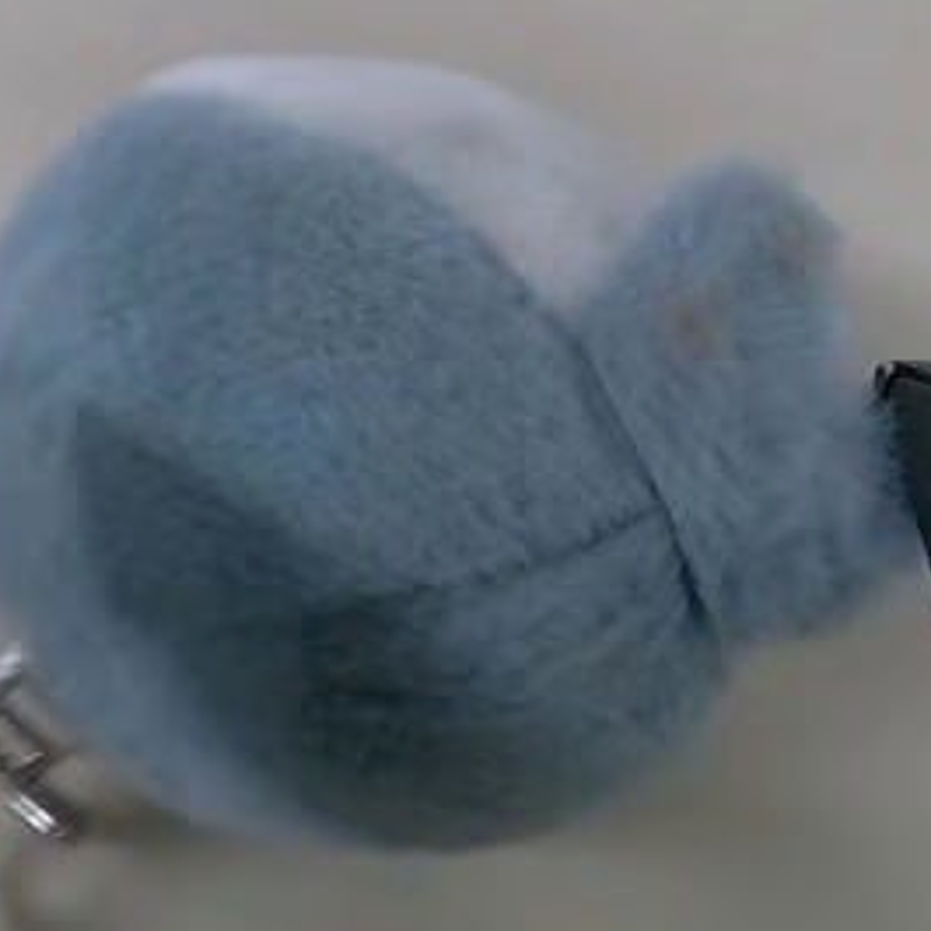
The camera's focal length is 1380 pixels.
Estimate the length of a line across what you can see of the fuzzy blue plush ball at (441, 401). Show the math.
Physical size ≈ 6.3 cm
Edges: (432, 845), (448, 75)
Apparent size = √((448 - 432)² + (845 - 75)²) = 770 px
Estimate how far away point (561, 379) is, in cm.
9.9
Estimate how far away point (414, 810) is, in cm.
10.8
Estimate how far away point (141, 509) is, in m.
0.10
